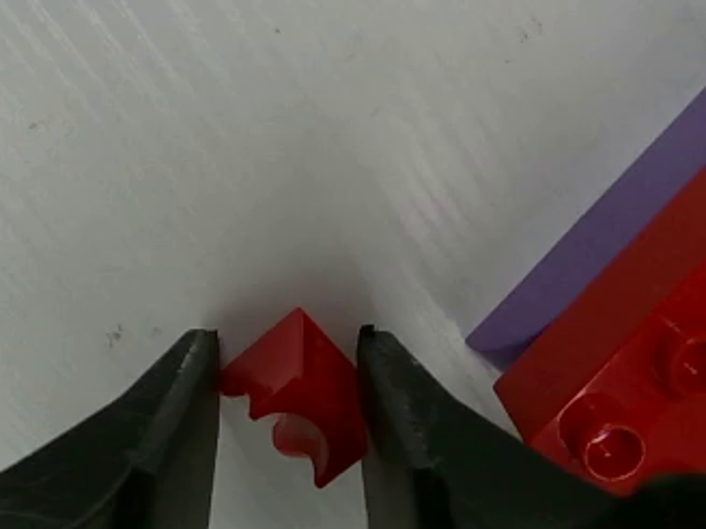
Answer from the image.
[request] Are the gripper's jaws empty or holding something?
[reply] They are holding a small red piece.
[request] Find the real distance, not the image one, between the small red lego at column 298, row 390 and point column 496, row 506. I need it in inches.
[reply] 2.4 in
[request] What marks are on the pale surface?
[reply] It has faint diagonal streaks and a few small dark specks.
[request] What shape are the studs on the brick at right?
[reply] Round, like short cylinders
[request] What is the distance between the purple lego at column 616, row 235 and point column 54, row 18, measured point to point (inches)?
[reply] 3.8 in
